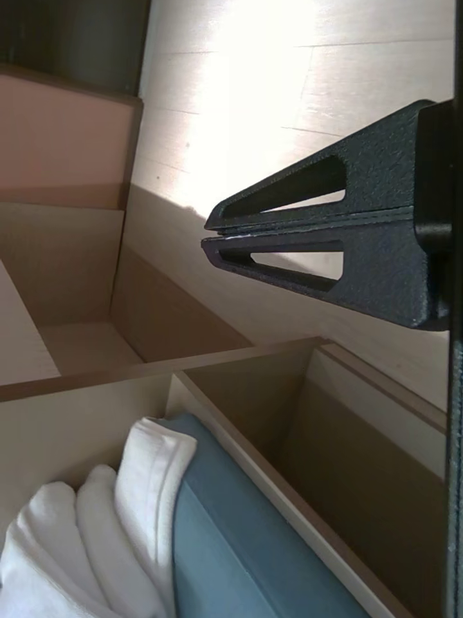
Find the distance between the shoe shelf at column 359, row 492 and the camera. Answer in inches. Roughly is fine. around 33 in
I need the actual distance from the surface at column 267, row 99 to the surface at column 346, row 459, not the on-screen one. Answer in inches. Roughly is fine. around 34 in
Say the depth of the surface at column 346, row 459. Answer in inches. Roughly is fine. around 34 in
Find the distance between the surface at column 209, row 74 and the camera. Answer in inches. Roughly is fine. around 48 in
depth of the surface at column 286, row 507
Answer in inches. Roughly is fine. around 20 in
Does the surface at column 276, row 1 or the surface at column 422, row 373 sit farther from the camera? the surface at column 276, row 1
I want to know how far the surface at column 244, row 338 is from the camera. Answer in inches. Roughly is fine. around 46 in
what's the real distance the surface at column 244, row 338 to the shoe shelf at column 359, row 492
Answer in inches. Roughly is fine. around 19 in
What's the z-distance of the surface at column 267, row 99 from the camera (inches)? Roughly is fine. around 41 in
